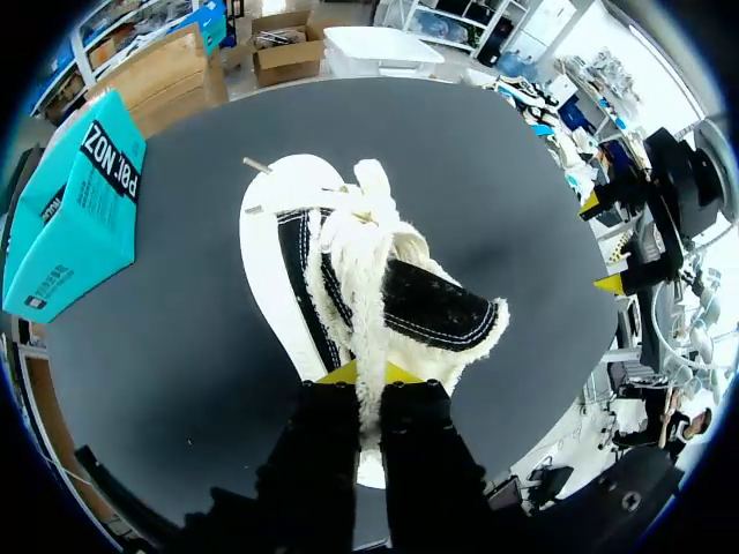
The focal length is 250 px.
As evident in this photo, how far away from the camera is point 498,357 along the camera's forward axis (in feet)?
0.841

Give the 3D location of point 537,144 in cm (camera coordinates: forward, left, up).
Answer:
(42.0, -39.0, 29.9)

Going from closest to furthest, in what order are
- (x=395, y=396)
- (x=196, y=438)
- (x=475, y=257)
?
(x=395, y=396), (x=196, y=438), (x=475, y=257)

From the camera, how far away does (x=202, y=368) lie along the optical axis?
0.630 ft

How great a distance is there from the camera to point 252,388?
0.199 m

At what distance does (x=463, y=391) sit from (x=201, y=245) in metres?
0.338

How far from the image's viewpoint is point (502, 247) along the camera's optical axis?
30.0cm

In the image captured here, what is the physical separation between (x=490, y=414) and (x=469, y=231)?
0.773 feet

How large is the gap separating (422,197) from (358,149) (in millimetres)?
107

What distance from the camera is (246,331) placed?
8.40 inches

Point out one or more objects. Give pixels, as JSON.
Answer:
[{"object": "teal box", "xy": [76, 208]}]

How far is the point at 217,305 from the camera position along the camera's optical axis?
213mm

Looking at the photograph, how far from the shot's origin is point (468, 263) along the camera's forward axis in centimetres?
28.1

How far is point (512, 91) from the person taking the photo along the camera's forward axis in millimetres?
789

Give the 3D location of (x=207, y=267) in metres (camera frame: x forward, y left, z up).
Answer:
(0.220, 0.178, 0.004)

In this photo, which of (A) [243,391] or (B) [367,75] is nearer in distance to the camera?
(A) [243,391]

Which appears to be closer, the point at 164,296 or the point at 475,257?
the point at 164,296

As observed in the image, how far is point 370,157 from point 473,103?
33.0 centimetres
